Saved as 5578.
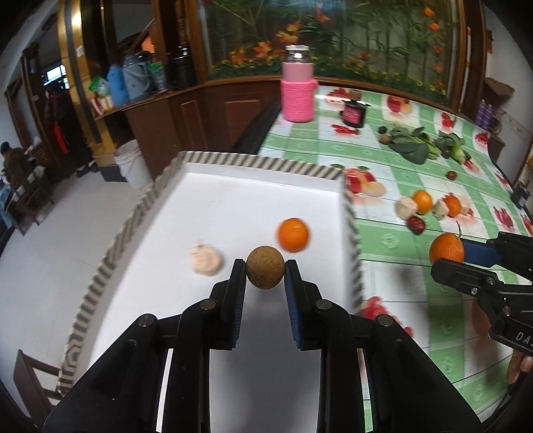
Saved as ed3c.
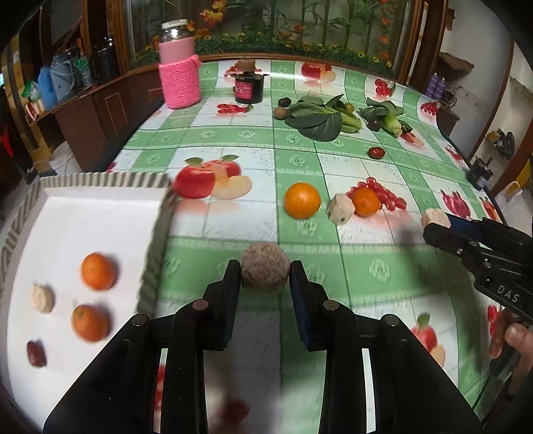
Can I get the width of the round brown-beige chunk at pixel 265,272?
3 cm
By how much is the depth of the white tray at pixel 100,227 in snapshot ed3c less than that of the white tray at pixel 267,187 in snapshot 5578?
10 cm
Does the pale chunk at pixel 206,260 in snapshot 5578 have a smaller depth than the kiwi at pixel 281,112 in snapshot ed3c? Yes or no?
yes
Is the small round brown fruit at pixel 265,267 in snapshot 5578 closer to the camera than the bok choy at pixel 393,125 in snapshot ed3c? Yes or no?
yes
